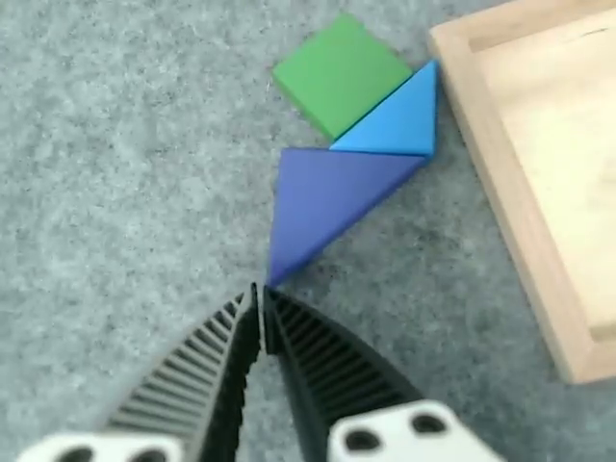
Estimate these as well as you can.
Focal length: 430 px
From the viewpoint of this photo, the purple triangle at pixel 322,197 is 13.9 cm away.
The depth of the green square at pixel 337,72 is 14.9 cm.
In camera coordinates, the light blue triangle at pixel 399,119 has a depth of 14.3 cm.
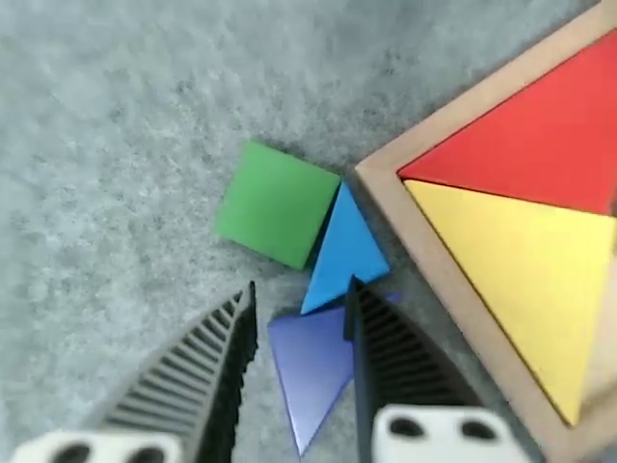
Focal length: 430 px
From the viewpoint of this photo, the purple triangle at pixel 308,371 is 14.9 cm away.
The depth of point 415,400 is 8.4 cm.
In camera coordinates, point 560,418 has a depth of 14.5 cm.
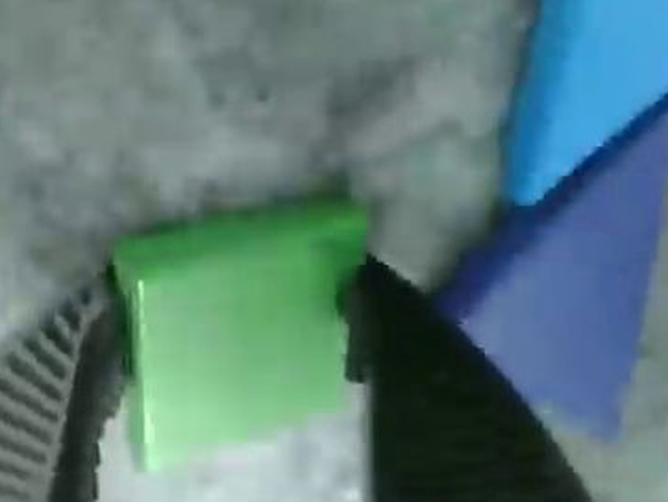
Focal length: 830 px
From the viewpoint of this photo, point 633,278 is 11.4 cm away.
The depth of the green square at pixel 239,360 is 11.2 cm.
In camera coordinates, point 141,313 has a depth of 10.1 cm.
